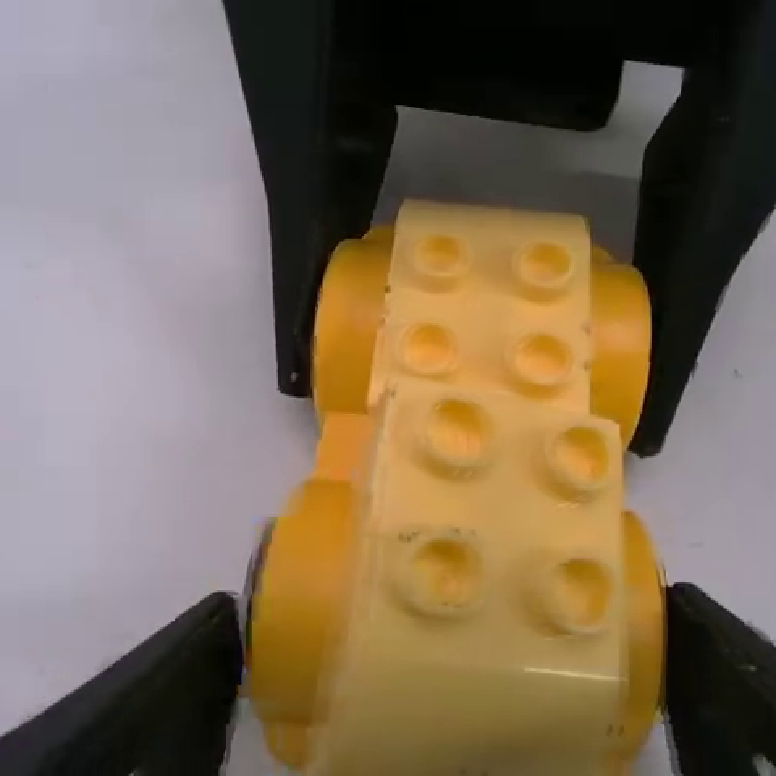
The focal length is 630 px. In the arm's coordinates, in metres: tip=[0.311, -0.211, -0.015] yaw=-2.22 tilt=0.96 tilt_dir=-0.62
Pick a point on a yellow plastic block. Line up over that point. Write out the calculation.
Yellow plastic block: pixel (482, 663)
Spot straight below the gripper: (450, 623)
Offset right in the image ~ 0.005 m
Offset up in the image ~ -0.008 m
Image right, in the arm's axes = (cos(yaw), sin(yaw)) = (cos(-2.22), sin(-2.22)) = (-0.605, -0.797)
Image up, in the arm's axes = (-sin(yaw), cos(yaw)) = (0.797, -0.605)
Move = offset right * image right + offset up * image up = 0.005 * (-0.605, -0.797) + (-0.008) * (0.797, -0.605) = (-0.009, 0.001) m
Target = tip + move = (0.311, -0.211) + (-0.009, 0.001) = (0.302, -0.210) m
Length of the move = sqrt((-0.009)**2 + 0.001**2) = 0.009 m
Lined up before moving (within 0.02 m)? 0.009 < 0.02, so yes
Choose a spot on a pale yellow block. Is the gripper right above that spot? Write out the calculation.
Pale yellow block: pixel (489, 283)
Spot straight below the gripper: (450, 623)
Offset right in the image ~ 0.008 m
Offset up in the image ~ 0.047 m
Image right, in the arm's axes = (cos(yaw), sin(yaw)) = (cos(-2.22), sin(-2.22)) = (-0.605, -0.797)
Image up, in the arm's axes = (-sin(yaw), cos(yaw)) = (0.797, -0.605)
Move = offset right * image right + offset up * image up = 0.008 * (-0.605, -0.797) + 0.047 * (0.797, -0.605) = (0.033, -0.035) m
Target = tip + move = (0.311, -0.211) + (0.033, -0.035) = (0.344, -0.246) m
Length of the move = sqrt(0.033**2 + (-0.035)**2) = 0.048 m
Lined up (within 0.02 m)? 0.048 >= 0.02, so no
